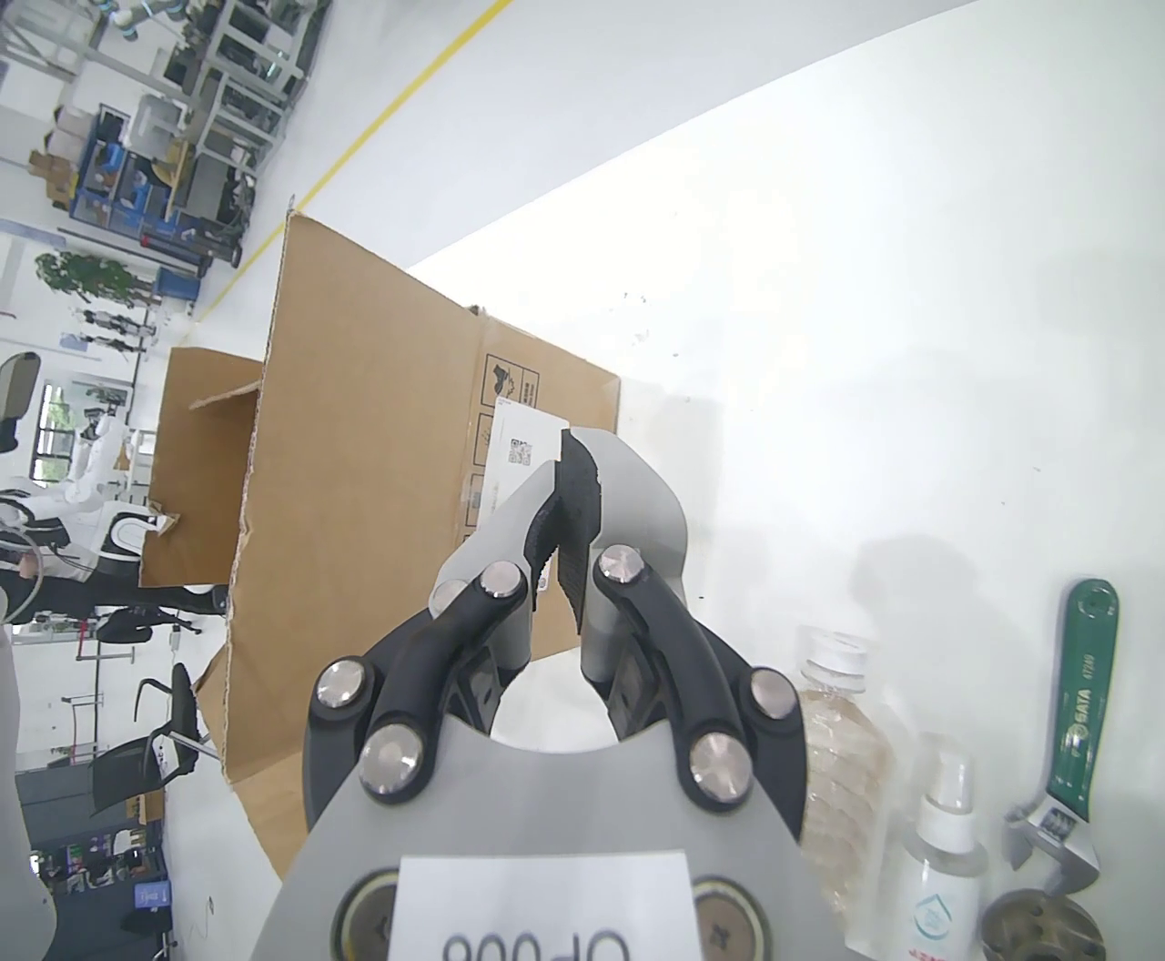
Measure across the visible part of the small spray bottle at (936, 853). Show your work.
Physical size ~ 3.8 cm
Endpoints: (904, 848), (986, 861)
Apparent size = sqrt((986 - 904)**2 + (861 - 848)**2) = 83 px
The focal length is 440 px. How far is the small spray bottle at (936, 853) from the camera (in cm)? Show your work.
Depth = focal length * physical size / apparent size = 440 * 3.8 / 83 = 20.1 cm
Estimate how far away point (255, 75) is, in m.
3.68
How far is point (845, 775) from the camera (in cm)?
23.2
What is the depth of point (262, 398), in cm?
16.5
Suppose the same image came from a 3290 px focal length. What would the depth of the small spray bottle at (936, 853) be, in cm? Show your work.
Depth = focal length * physical size / apparent size = 3290 * 3.8 / 83 = 150.6 cm
